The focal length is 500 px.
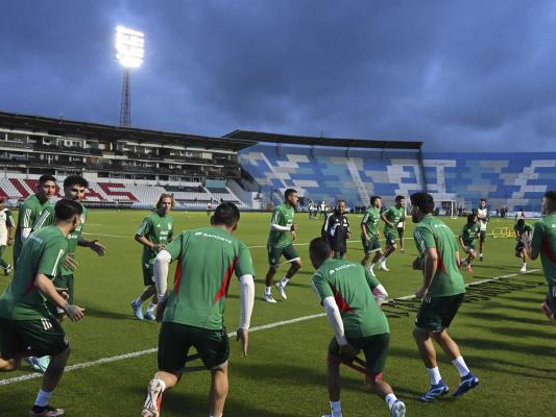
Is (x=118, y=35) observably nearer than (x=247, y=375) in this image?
No

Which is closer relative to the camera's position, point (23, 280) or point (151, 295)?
point (23, 280)

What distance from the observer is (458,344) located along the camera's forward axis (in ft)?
24.4

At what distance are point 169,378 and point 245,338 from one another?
0.66 metres

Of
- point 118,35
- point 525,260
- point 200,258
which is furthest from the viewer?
point 118,35

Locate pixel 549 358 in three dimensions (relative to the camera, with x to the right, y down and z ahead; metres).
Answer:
(3.78, 2.09, 6.79)

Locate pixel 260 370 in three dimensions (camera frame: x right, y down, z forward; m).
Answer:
(-0.21, 1.99, 6.21)

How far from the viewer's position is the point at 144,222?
9.55 m

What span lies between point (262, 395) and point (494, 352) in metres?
3.68

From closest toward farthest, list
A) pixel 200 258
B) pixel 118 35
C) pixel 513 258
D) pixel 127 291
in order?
pixel 200 258 → pixel 127 291 → pixel 513 258 → pixel 118 35

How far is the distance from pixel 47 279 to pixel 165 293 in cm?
108

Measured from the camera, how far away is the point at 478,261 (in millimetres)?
18872

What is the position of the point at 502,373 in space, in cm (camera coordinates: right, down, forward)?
(281, 207, 614)

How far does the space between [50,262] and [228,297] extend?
22.4 ft

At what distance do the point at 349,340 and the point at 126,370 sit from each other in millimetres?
3109

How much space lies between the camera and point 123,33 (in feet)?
228

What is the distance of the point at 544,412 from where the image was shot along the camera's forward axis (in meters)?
4.89

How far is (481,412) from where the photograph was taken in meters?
4.91

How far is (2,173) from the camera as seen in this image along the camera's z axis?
75776 millimetres

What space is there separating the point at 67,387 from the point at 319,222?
40.6 metres

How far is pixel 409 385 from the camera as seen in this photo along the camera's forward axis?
569cm

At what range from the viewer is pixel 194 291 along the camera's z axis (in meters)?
4.13

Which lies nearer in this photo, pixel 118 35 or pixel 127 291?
pixel 127 291
